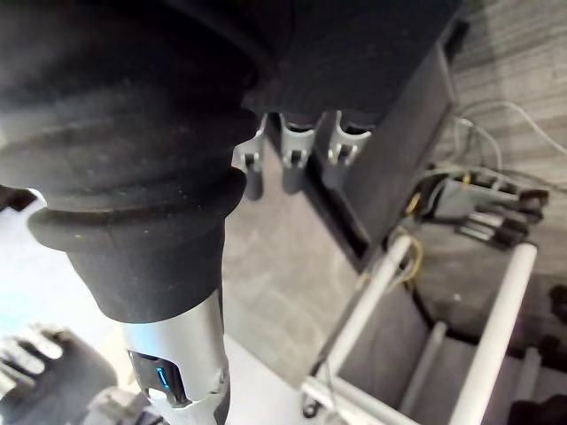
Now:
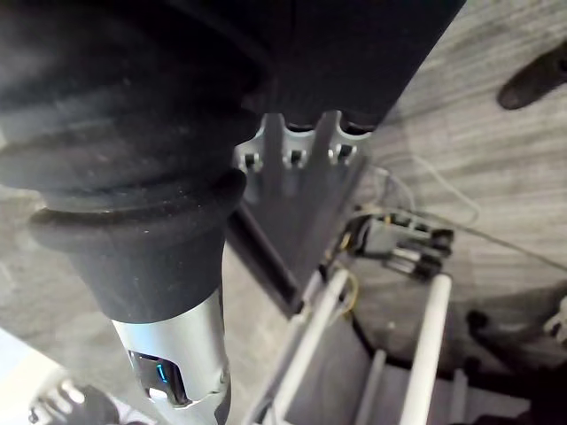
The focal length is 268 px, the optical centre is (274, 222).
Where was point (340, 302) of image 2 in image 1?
[401, 270]
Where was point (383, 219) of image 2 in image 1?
[461, 178]
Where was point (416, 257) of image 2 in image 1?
[497, 222]
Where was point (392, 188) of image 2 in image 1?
[476, 142]
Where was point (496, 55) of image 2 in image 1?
out of view
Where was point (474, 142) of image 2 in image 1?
out of view
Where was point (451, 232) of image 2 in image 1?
[545, 194]
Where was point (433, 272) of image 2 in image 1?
[516, 240]
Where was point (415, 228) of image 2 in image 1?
[499, 190]
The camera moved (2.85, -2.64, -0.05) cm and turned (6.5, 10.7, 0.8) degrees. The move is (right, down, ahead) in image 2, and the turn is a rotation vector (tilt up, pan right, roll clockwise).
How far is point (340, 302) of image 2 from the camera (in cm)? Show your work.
Match in image 1: (401, 270)
Lens distortion: small
With the camera's turn undone = (401, 270) rotated by (-6.5, -10.7, -0.8) degrees = (347, 296)
Parallax in x = 347 - 340 = 7 px, too small to triangulate
Depth by eye ≈ 110.8 cm
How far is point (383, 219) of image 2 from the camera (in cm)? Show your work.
Match in image 1: (461, 178)
Lens distortion: small
With the camera's turn undone = (461, 178) rotated by (-6.5, -10.7, -0.8) degrees = (392, 210)
Parallax in x = 392 - 383 = 9 px, too small to triangulate
Depth by eye ≈ 87.3 cm
